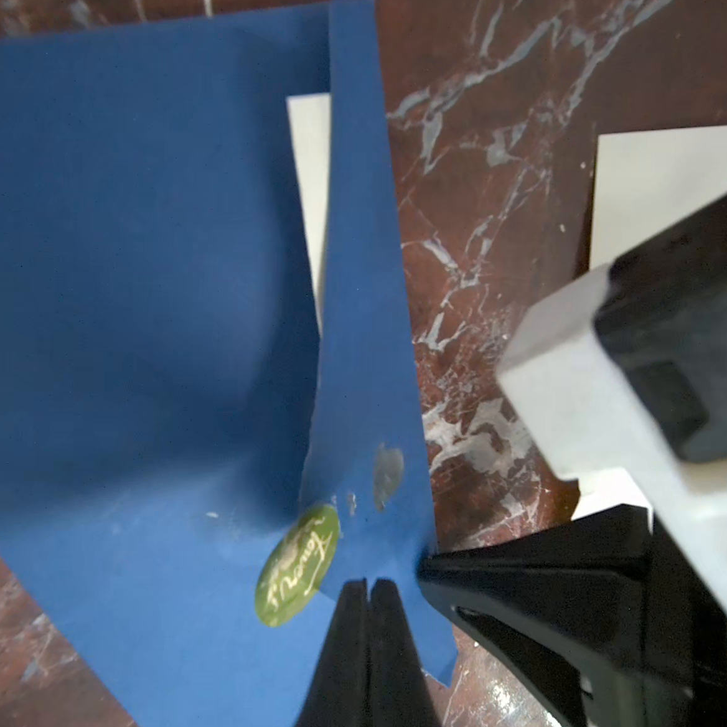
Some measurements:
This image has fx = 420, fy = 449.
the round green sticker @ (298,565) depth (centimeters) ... 11
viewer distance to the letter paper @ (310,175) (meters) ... 0.10
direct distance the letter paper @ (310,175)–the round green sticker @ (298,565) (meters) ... 0.09
